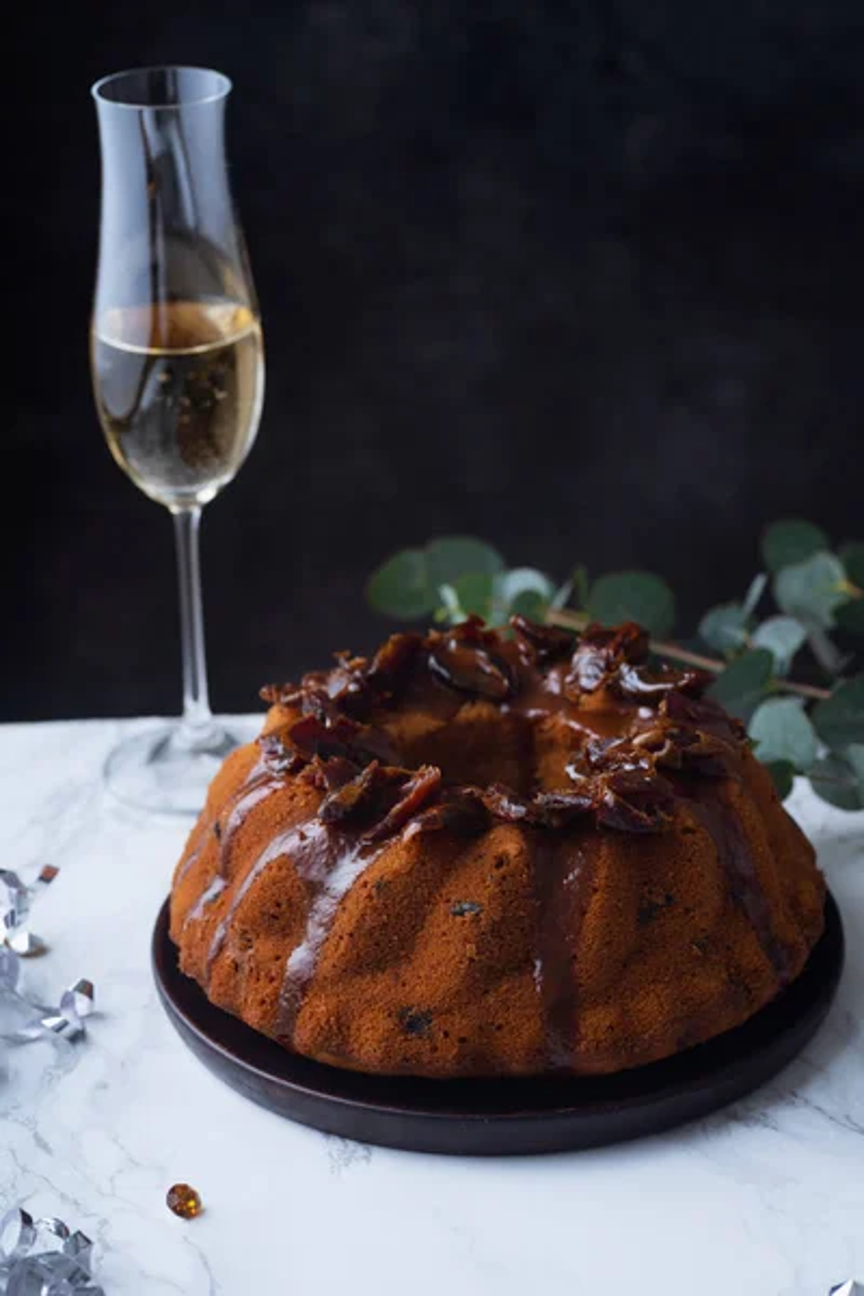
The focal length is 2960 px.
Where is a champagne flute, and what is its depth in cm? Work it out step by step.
Pixel: (176, 366)
Edges: (169, 68), (182, 806)
Apparent size = √((182 − 169)² + (806 − 68)²) = 738 px
Physical size ≈ 27.2 cm
Distance = focal length × physical size / apparent size = 2960 × 27.2 / 738 = 109.1 cm
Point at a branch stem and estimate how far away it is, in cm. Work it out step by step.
Pixel: (679, 653)
Edges: (547, 612), (828, 696)
Apparent size = √((828 − 547)² + (696 − 612)²) = 293 px
Physical size ≈ 12.2 cm
Distance = focal length × physical size / apparent size = 2960 × 12.2 / 293 = 123.2 cm
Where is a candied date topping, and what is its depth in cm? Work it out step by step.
Pixel: (502, 677)
Edges: (260, 741), (739, 724)
Apparent size = √((739 − 260)² + (741 − 724)²) = 479 px
Physical size ≈ 15.1 cm
Distance = focal length × physical size / apparent size = 2960 × 15.1 / 479 = 93.3 cm
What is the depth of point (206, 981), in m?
0.93
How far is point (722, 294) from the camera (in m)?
1.67
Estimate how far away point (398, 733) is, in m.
0.96
